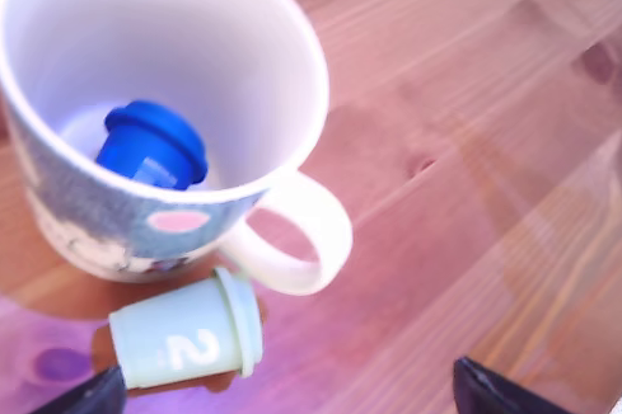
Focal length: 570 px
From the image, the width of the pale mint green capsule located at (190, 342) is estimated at 2.8 centimetres.
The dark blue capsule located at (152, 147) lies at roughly 17.5 centimetres from the camera.
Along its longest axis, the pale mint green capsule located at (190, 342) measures 4.4 centimetres.
